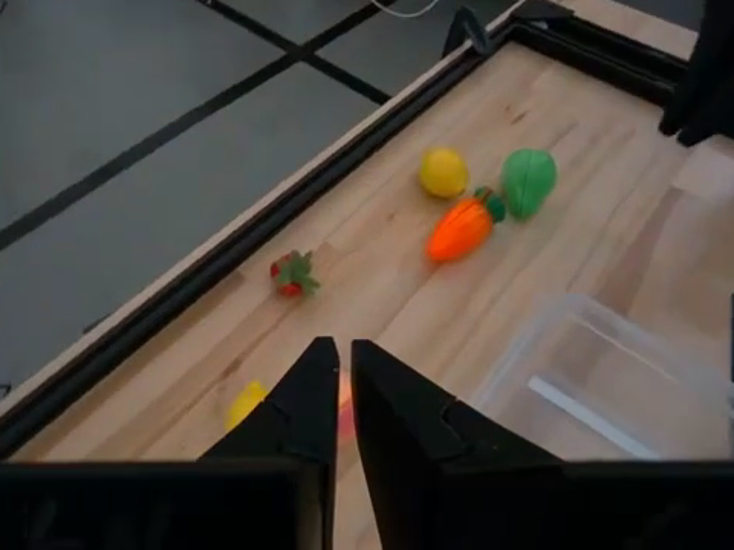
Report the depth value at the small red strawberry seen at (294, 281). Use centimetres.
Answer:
40.5 centimetres
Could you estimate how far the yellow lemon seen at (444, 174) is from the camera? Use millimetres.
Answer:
462 millimetres
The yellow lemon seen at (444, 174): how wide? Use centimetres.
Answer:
4.5 centimetres
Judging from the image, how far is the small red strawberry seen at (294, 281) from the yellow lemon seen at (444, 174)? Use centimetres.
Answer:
18.0 centimetres
